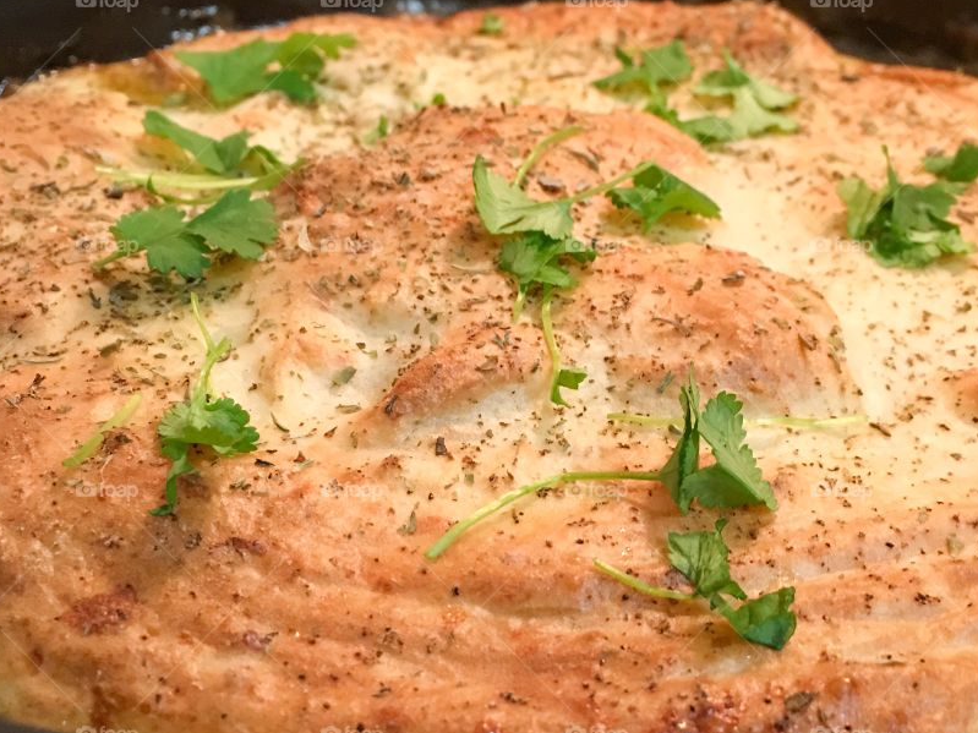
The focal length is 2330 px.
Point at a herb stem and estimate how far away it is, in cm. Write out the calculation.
Pixel: (759, 422)
Edges: (606, 416), (863, 422)
Size in pixels = sqrt((863 - 606)**2 + (422 - 416)**2) = 257 px
Actual size ~ 4.7 cm
Distance = focal length * actual size / size in pixels = 2330 * 4.7 / 257 = 42.6 cm
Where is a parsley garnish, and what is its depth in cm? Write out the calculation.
Pixel: (677, 469)
Edges: (426, 551), (746, 447)
Size in pixels = sqrt((746 - 426)**2 + (551 - 447)**2) = 336 px
Actual size ~ 5.8 cm
Distance = focal length * actual size / size in pixels = 2330 * 5.8 / 336 = 40.2 cm
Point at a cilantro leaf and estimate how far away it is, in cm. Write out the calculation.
Pixel: (202, 422)
Edges: (170, 514), (222, 338)
Size in pixels = sqrt((222 - 170)**2 + (514 - 338)**2) = 184 px
Actual size ~ 3.2 cm
Distance = focal length * actual size / size in pixels = 2330 * 3.2 / 184 = 40.5 cm
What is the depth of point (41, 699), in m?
0.383
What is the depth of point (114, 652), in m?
0.383
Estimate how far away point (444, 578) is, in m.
0.393
